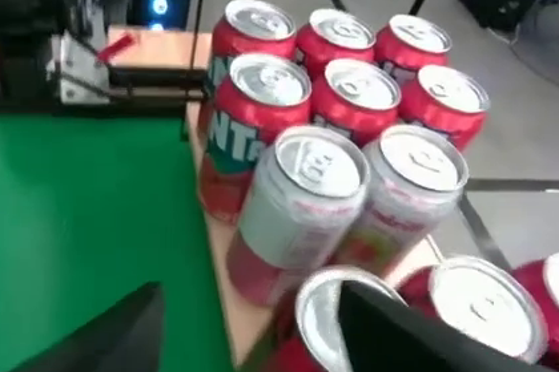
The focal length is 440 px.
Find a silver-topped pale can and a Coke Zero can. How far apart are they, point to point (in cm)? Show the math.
Silver-topped pale can: pixel (418, 166), depth ≈ 25.2 cm
Coke Zero can: pixel (357, 92), depth ≈ 28.6 cm
Offset in the image plane ≈ 6.0 cm
Depth offset = 28.6 - 25.2 = 3.4 cm
Straight-line distance = √(offset in the image plane² + depth offset²) = √(6.0² + 3.4²) = 6.9 cm
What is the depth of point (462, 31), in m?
2.734
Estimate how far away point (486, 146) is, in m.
2.031
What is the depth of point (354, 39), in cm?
33.1
